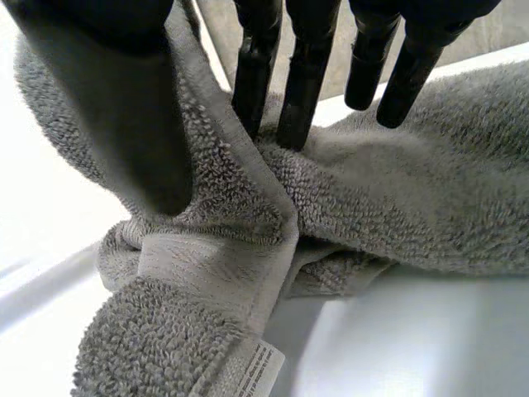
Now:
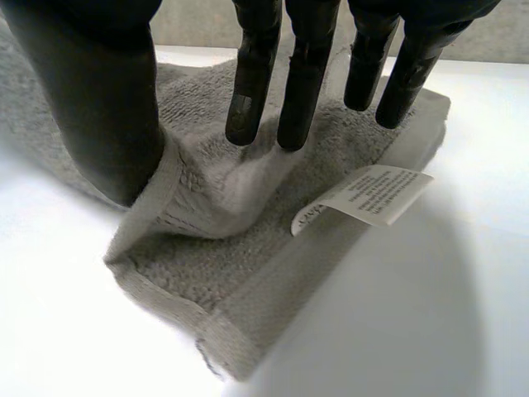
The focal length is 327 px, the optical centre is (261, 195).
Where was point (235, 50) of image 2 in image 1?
hidden
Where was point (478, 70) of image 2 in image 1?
out of view
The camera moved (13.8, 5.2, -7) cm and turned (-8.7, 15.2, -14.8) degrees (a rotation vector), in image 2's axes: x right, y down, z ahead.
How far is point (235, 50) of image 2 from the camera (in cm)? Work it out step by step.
Same point in image 1: hidden, so can't triangulate
Estimated depth: about 75.0 cm
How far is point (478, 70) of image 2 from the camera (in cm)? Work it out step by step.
Same point in image 1: out of view, so can't triangulate
Estimated depth: about 49.1 cm
